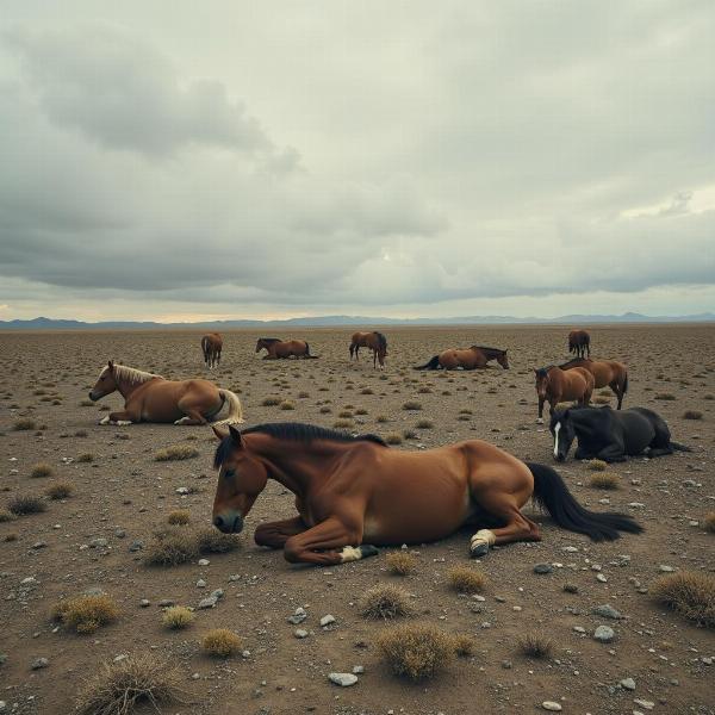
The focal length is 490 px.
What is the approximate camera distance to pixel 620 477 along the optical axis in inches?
368

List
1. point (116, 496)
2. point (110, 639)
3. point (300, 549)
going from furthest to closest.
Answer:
point (116, 496), point (300, 549), point (110, 639)

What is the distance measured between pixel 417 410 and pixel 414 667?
44.4ft

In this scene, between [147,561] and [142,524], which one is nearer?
[147,561]

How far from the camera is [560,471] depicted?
9.90 metres

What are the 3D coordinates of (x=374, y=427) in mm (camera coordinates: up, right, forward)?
(-2085, 517, 14641)

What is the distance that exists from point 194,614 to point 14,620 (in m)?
1.86

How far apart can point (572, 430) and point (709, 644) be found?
21.4ft

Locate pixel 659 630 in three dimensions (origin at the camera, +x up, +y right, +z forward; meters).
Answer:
(-2.50, 2.76, 4.47)

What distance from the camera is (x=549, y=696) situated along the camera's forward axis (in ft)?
12.1

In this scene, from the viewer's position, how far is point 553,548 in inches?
244

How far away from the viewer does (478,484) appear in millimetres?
6297

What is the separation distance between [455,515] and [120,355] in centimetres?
4813

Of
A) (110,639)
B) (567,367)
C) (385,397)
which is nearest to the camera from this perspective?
(110,639)

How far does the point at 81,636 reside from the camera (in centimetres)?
467

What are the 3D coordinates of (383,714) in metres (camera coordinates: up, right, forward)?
(-2.60, 0.19, 3.57)

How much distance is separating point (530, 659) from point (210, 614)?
3.08m

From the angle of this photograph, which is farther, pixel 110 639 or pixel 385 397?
pixel 385 397

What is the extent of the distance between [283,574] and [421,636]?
2160mm

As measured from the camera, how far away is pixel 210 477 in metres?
9.87

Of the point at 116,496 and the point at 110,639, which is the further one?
the point at 116,496

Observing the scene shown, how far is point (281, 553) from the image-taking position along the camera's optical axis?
6309 millimetres

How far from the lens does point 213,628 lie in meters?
4.67
